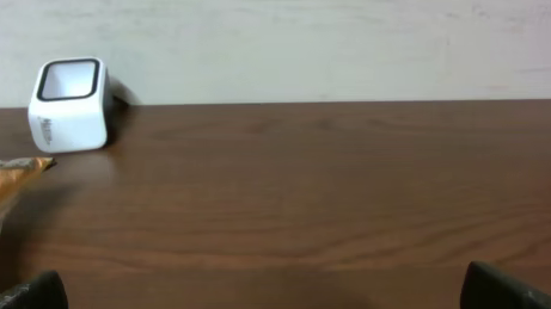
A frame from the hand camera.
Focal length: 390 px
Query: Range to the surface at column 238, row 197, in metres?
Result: 0.403 metres
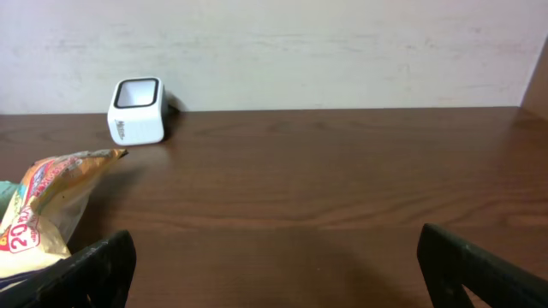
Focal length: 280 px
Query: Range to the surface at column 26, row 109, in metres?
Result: 0.611 metres
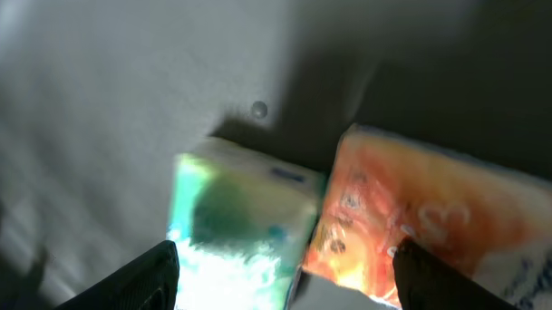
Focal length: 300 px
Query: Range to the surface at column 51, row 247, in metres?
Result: 0.167 metres
